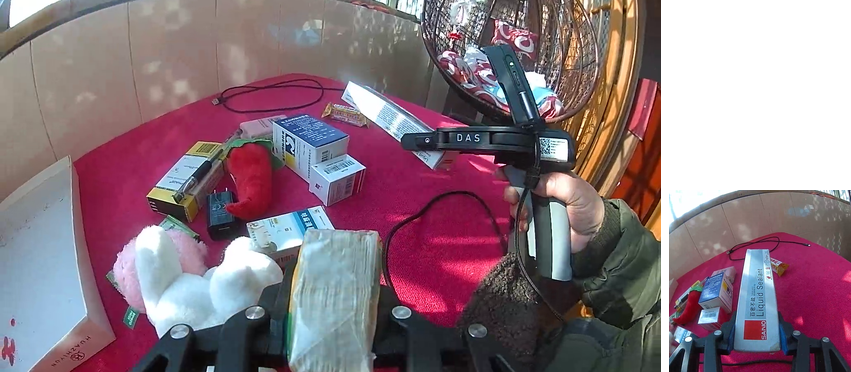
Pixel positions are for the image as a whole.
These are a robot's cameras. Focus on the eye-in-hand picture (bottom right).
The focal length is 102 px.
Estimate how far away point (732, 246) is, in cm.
48.2
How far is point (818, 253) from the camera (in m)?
0.255
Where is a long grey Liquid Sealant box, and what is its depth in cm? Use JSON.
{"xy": [758, 297], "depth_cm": 11.0}
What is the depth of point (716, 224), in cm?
38.5
